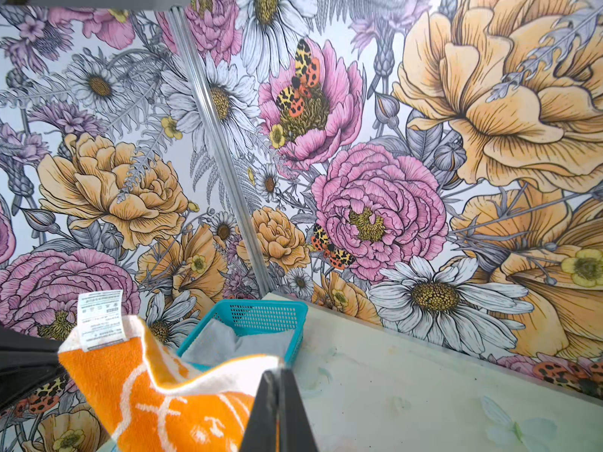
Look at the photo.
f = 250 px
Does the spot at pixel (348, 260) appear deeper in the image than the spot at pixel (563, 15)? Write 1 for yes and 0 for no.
1

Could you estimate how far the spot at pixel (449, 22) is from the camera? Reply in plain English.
The spot at pixel (449, 22) has a depth from the camera of 44 cm.

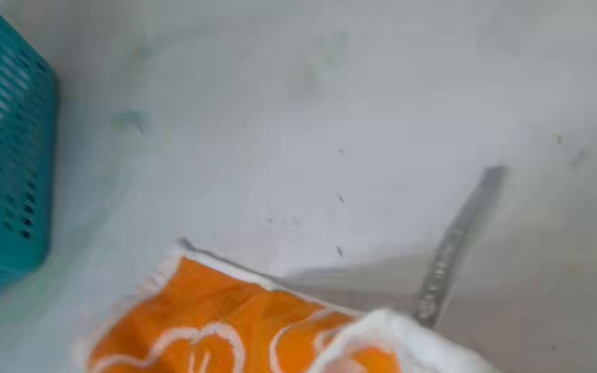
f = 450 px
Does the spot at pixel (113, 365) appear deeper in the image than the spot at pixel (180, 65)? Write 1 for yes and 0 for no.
0

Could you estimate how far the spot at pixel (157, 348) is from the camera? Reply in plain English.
The spot at pixel (157, 348) has a depth from the camera of 30 cm.

